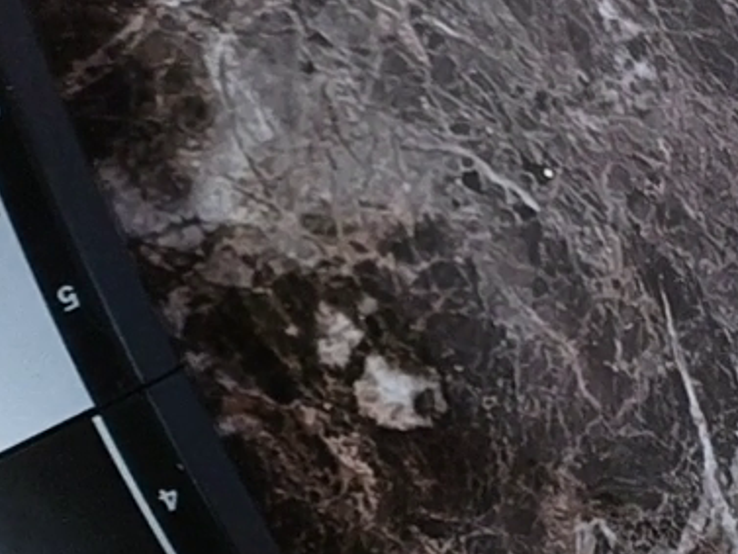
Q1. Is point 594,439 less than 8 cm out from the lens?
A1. No.

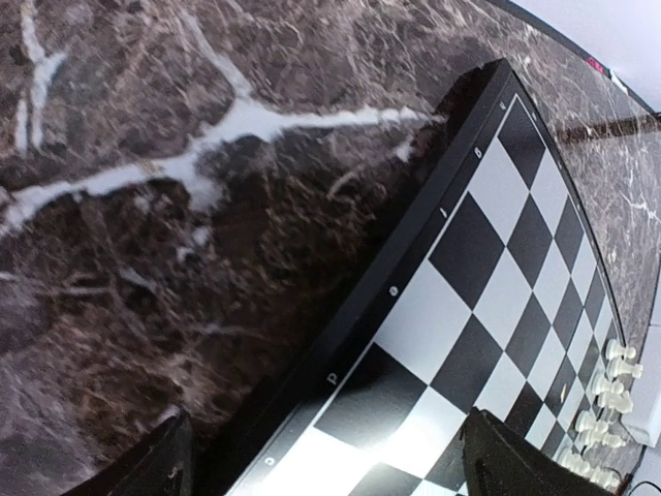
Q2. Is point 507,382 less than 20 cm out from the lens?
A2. Yes.

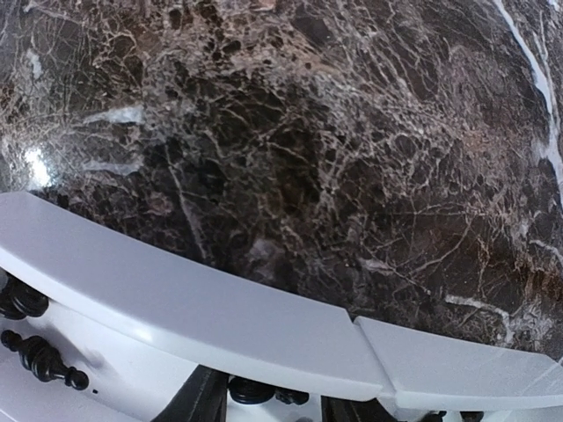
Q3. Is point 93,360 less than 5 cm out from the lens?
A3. No.

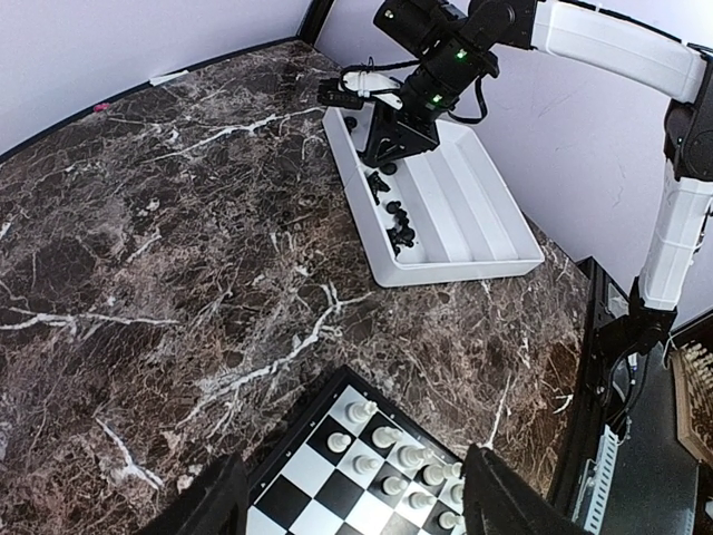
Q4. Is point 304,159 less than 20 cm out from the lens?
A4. No.

